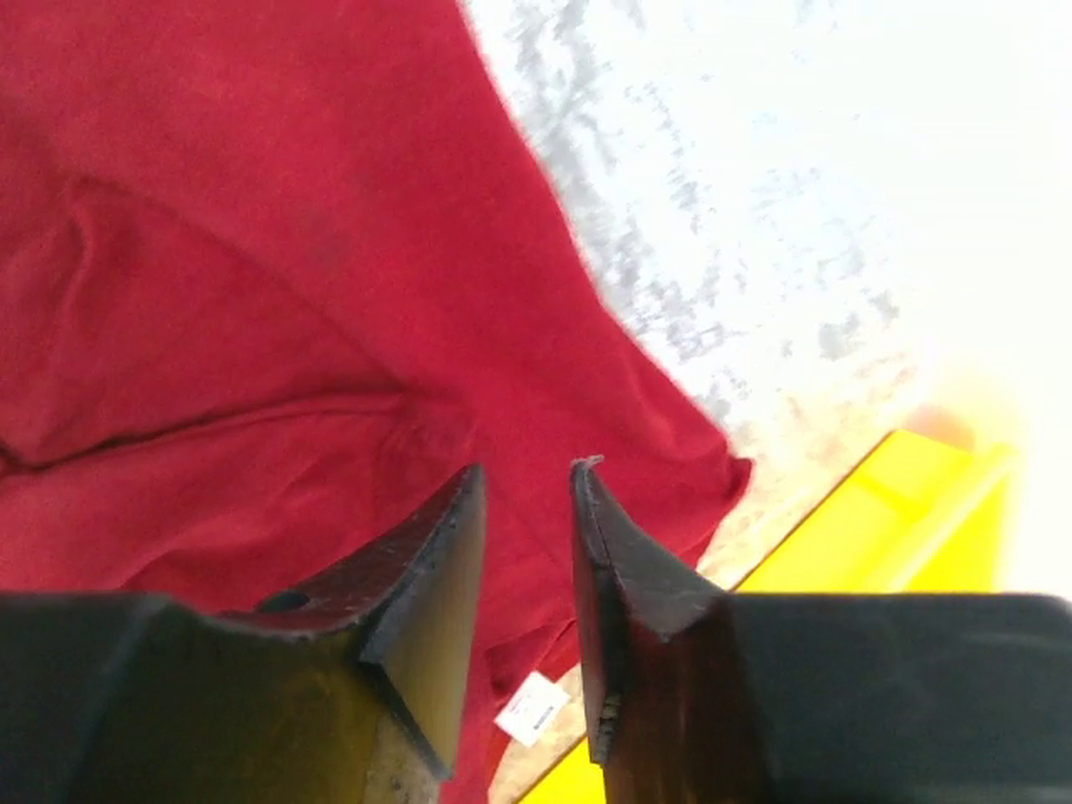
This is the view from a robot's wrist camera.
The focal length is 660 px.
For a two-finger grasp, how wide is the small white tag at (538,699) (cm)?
2.7
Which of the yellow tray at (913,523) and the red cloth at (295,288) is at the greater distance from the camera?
yellow tray
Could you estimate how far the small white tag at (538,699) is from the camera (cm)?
27.3
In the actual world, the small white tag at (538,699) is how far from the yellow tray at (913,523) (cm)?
20.9
